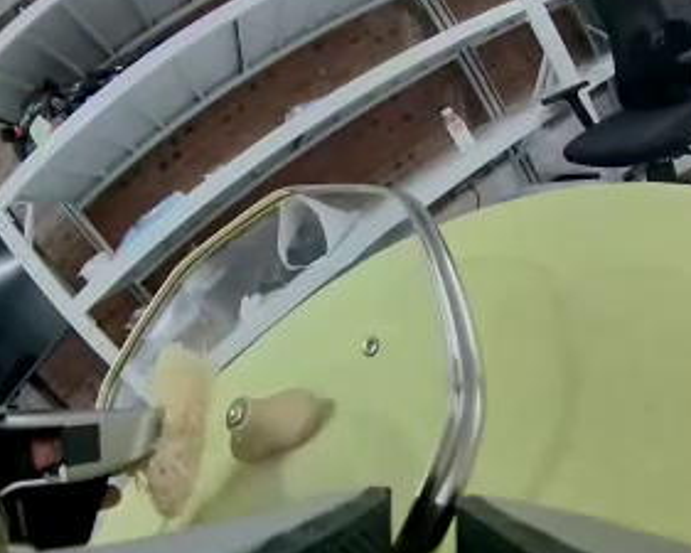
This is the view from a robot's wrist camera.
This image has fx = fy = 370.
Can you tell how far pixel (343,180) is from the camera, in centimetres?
185.4 centimetres, roughly.

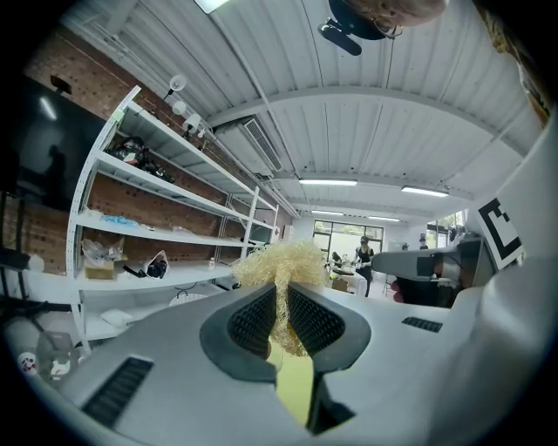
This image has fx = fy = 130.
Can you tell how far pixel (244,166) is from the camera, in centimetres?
262.2 centimetres, roughly.

